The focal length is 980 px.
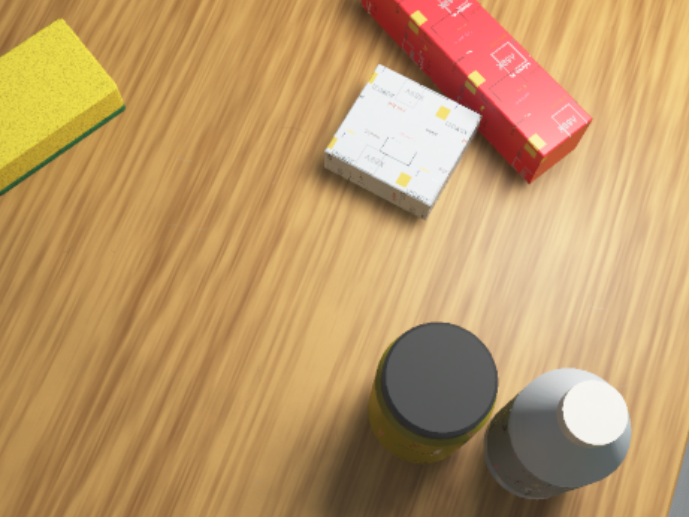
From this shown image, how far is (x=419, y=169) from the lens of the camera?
0.63m

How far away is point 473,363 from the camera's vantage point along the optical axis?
0.51 metres

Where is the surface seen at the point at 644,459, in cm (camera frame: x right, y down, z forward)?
(18.1, 12.1, 60.7)

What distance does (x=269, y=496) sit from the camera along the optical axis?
59.5 cm

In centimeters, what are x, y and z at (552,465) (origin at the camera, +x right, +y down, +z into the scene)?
(10.3, 10.2, 49.6)

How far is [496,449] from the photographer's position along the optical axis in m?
0.56

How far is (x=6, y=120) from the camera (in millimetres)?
629

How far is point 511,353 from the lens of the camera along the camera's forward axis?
2.051 feet

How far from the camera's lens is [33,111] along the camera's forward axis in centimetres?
63.1

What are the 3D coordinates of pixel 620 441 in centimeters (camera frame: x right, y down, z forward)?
(13.6, 9.0, 49.6)

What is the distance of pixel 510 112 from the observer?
24.54 inches

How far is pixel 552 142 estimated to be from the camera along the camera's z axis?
61.8 cm
